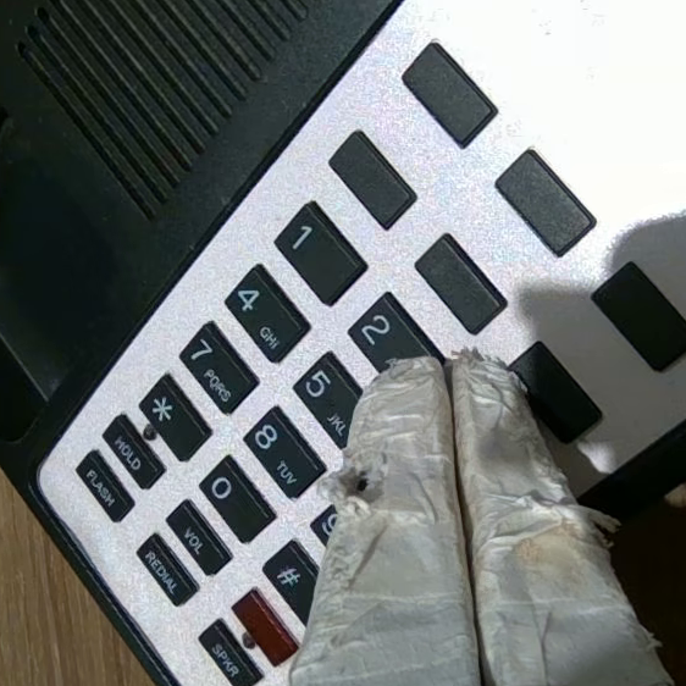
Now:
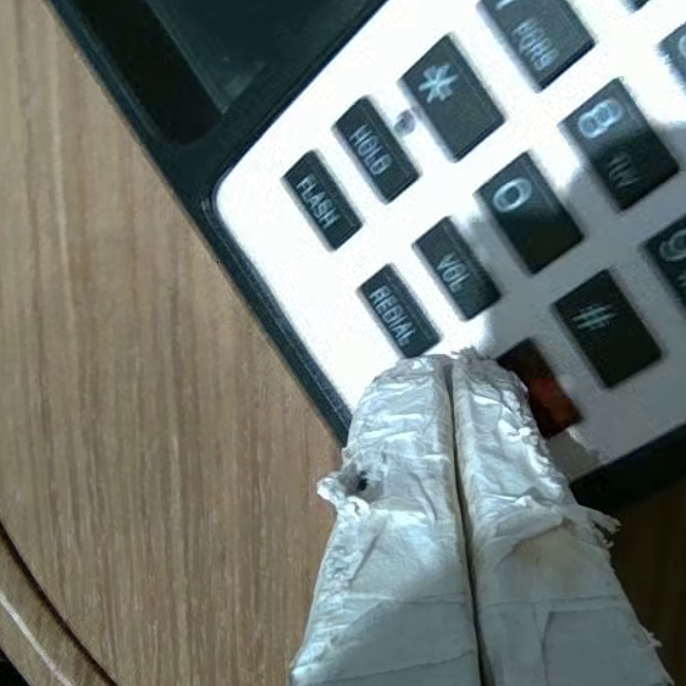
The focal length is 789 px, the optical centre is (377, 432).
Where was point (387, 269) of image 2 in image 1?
[154, 535]
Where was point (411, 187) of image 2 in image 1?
[163, 477]
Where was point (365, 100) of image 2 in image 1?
[124, 417]
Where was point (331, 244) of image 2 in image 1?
[114, 519]
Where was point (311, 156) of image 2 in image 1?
[94, 454]
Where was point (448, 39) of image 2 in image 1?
[168, 378]
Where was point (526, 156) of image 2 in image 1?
[230, 458]
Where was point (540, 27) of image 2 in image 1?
[222, 372]
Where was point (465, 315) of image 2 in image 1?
[212, 570]
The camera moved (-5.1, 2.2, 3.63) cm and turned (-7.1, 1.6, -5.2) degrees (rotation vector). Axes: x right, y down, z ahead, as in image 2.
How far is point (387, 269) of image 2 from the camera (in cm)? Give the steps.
Match in image 1: (154, 535)
Lens distortion: small
With the camera's turn undone = (154, 535) rotated by (7.1, -1.6, 5.2) degrees = (128, 416)
Parallax in x = 128 − 387 = -259 px
Pixels from centre = 128 − 377 = -249 px
Depth = (focal length × move right − pixels from centre × move ahead) / parallax = (789 × (-5.1) − (-249) × 3.63) / (-259) = (-4023.9 − (-903.87)) / (-259) = -3120.03 / (-259) = 12.0 cm
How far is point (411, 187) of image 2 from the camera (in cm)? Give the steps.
Match in image 1: (163, 477)
Lens distortion: small
With the camera's turn undone = (163, 477) rotated by (7.1, -1.6, 5.2) degrees = (140, 358)
Parallax in x = 140 − 411 = -271 px
Pixels from centre = 140 − 377 = -237 px
Depth = (focal length × move right − pixels from centre × move ahead) / parallax = (789 × (-5.1) − (-237) × 3.63) / (-271) = (-4023.9 − (-860.31)) / (-271) = -3163.59 / (-271) = 11.7 cm
